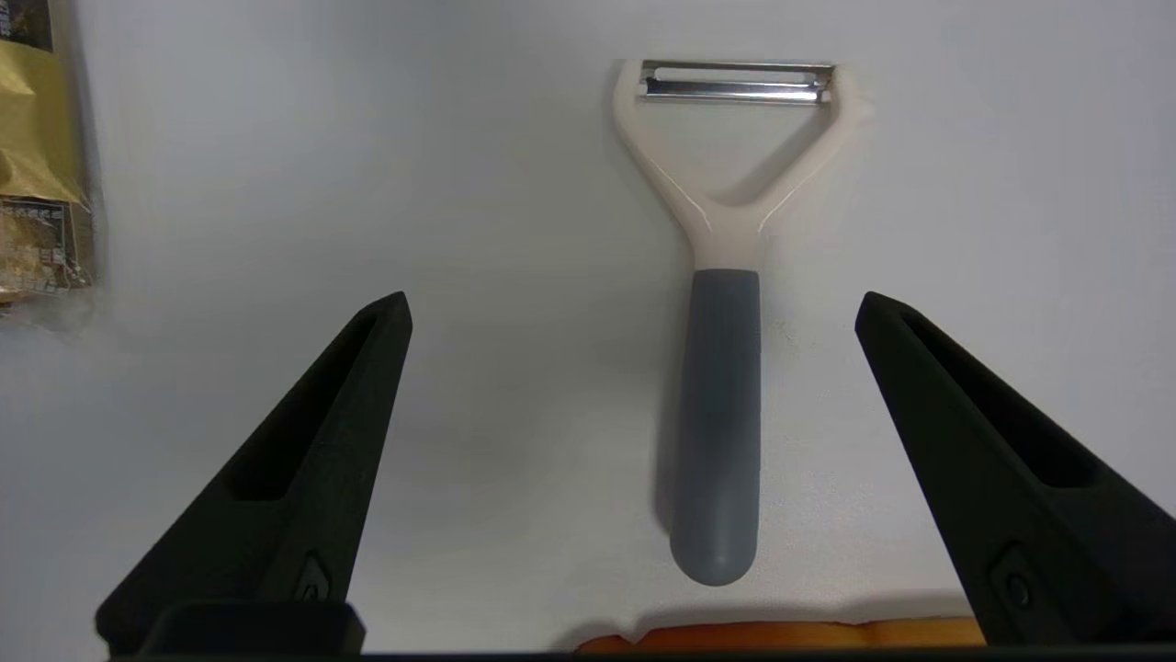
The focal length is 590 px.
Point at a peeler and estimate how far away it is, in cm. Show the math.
Pixel: (717, 484)
Edge pixels: (731, 581), (740, 62)
Apparent size = sqrt((740 - 731)^2 + (581 - 62)^2) = 519 px
Real size ≈ 14.5 cm
Depth = focal length * real size / apparent size = 590 * 14.5 / 519 = 16.5 cm
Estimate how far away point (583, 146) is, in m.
0.17
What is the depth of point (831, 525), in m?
0.17
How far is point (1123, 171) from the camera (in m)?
0.17
